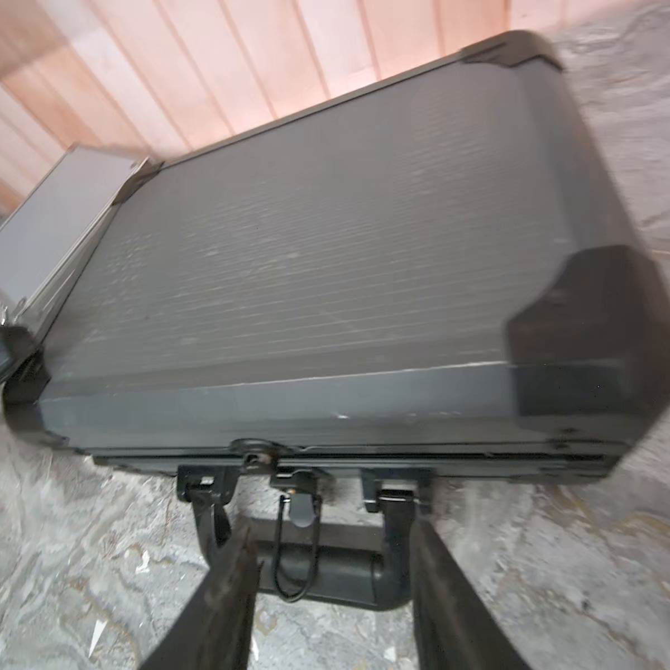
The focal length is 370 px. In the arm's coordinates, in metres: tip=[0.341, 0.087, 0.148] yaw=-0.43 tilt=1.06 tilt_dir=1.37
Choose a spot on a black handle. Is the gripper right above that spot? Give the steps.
Black handle: at (344, 570)
Where the gripper would land: (433, 564)
Offset right in the image ≈ -0.044 m
Offset up in the image ≈ -0.004 m
Image right, in the arm's axes = (cos(yaw), sin(yaw)) = (cos(-0.43), sin(-0.43)) = (0.909, -0.417)
Image up, in the arm's axes = (-sin(yaw), cos(yaw)) = (0.417, 0.909)
Move = offset right · image right + offset up · image up = -0.044 · (0.909, -0.417) + (-0.004) · (0.417, 0.909) = (-0.042, 0.015) m
Target = tip + move = (0.341, 0.087) + (-0.042, 0.015) = (0.299, 0.102) m
Length of the move = √((-0.042)² + 0.015²) = 0.045 m
Lined up (within 0.02 m)? 0.045 ≥ 0.02, so no
